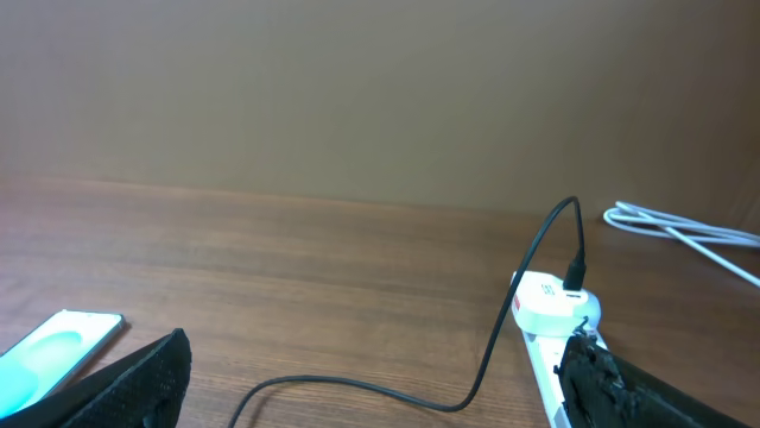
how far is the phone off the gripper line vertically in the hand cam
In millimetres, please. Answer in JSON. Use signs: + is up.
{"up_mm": -166}
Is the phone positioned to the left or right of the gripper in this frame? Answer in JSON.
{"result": "left"}
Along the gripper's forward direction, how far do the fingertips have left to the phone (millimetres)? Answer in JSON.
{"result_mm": 164}
